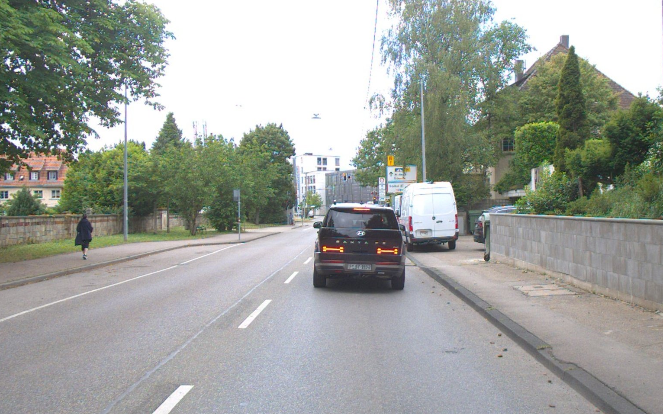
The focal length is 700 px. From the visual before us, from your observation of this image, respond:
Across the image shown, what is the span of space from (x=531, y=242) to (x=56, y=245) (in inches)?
916

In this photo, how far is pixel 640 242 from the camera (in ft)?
32.4

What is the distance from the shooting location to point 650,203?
13108mm

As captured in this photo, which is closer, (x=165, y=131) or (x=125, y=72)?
(x=125, y=72)

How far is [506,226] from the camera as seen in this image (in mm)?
18556

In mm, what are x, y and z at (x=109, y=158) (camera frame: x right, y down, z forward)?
(-16413, -3404, 52723)

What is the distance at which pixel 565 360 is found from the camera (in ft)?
22.5

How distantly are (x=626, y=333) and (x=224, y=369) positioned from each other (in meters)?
4.60

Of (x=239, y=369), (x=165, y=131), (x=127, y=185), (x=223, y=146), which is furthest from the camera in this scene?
(x=165, y=131)

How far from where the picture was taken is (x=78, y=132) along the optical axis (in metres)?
27.9

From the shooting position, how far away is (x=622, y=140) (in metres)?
16.7

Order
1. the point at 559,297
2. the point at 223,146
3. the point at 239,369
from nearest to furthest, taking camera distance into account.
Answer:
the point at 239,369 < the point at 559,297 < the point at 223,146

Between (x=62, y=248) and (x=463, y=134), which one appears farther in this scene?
(x=463, y=134)

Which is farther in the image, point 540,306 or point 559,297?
point 559,297

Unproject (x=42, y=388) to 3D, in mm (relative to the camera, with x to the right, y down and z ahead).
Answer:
(-2568, 1541, 6352)

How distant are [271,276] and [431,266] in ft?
17.0

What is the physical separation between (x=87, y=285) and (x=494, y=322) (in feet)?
35.0

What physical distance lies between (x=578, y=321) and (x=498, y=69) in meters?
35.8

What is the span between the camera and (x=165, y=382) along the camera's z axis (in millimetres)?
6390

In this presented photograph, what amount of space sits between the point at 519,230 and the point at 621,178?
2.85m

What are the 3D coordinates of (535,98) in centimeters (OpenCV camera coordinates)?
(1290, -654, 4364)

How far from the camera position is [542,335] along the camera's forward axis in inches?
322

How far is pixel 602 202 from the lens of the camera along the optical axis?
593 inches
